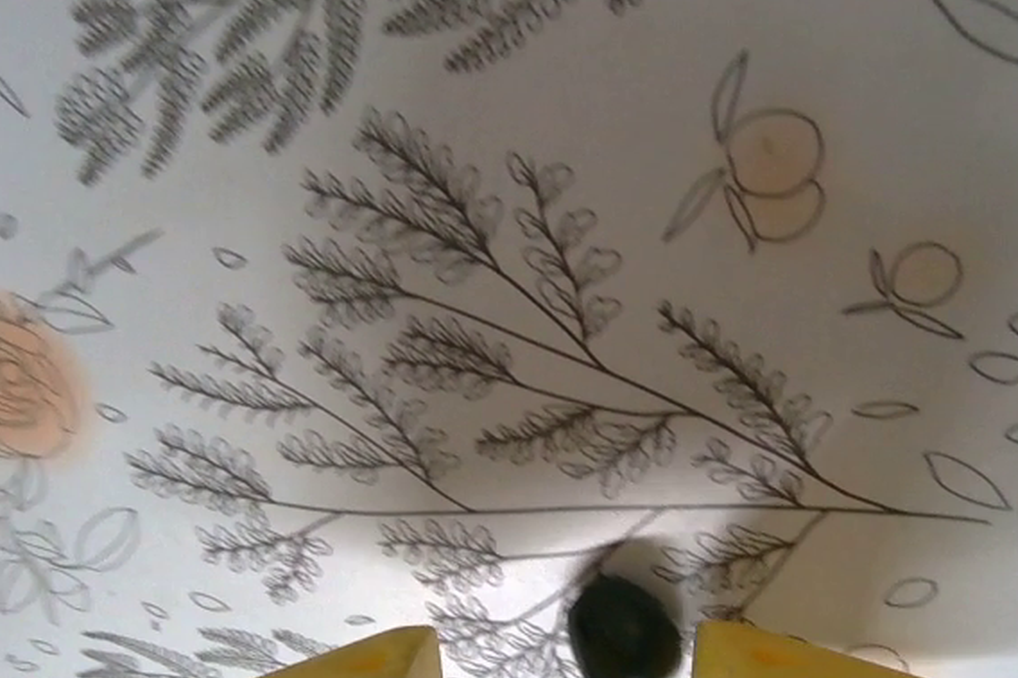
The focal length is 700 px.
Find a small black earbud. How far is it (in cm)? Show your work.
Location: (622, 635)
Edge pixels: (579, 665), (679, 655)
Size in pixels = √((679 − 579)² + (665 − 655)²) = 100 px
Actual size ≈ 1.4 cm
Depth = focal length × actual size / size in pixels = 700 × 1.4 / 100 = 9.8 cm
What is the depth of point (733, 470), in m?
0.088
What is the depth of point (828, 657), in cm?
7.8
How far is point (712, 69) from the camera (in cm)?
7.0
